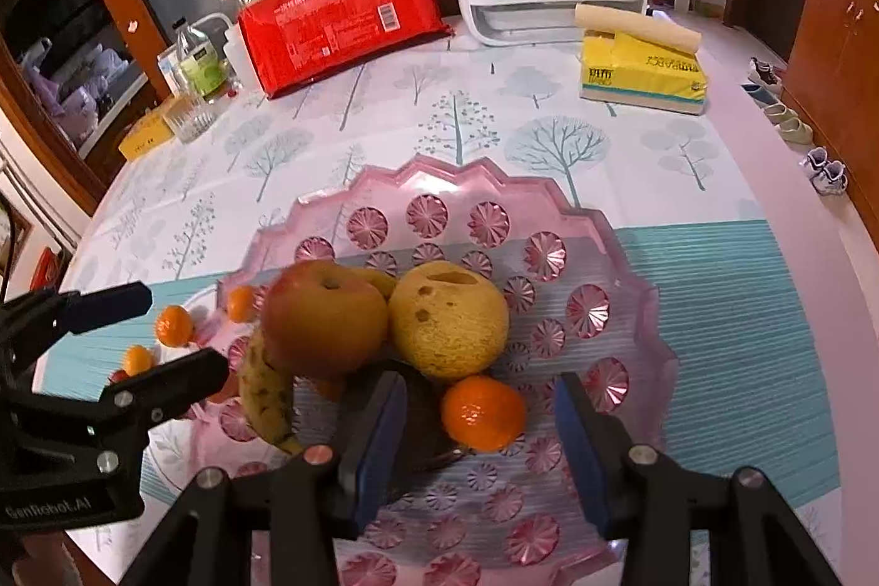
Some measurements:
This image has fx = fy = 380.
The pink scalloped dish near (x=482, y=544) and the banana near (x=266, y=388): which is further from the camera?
the banana

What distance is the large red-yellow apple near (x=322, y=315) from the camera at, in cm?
roughly 16.3 cm

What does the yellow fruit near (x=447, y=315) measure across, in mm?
roughly 62 mm

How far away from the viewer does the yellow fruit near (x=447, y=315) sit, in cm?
roughly 17.9 cm

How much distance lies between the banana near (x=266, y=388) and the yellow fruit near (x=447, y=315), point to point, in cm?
roughly 11.7 cm

